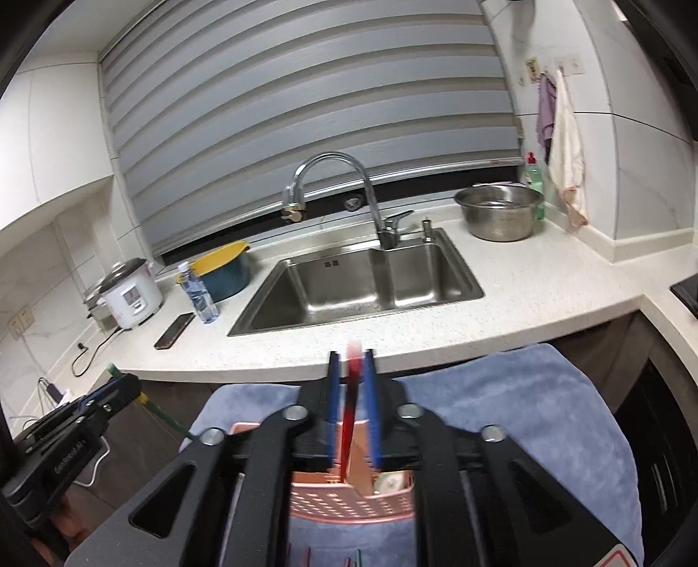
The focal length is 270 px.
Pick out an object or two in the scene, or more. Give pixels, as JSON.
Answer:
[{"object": "red stick", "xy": [350, 419]}]

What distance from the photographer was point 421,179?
34.53 inches

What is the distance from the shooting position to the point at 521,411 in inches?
11.60

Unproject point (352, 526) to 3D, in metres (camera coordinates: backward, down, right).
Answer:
(-0.234, 0.278, 0.002)

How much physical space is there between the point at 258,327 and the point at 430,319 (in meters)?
0.436

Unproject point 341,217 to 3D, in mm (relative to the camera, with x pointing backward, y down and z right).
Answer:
(-955, -275, -35)

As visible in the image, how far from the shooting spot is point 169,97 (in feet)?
2.289

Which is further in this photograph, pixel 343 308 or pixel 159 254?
pixel 159 254

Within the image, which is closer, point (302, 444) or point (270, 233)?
point (302, 444)

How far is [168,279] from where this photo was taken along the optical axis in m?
1.089

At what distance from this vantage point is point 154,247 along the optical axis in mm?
1066

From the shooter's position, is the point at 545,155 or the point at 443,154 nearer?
the point at 545,155

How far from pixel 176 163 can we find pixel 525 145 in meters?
1.348

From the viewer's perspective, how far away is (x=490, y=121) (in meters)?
0.704

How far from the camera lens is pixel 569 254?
502 millimetres

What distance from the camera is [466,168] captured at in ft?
2.632

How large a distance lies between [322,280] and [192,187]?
67.7 cm

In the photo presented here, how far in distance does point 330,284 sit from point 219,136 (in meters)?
0.711
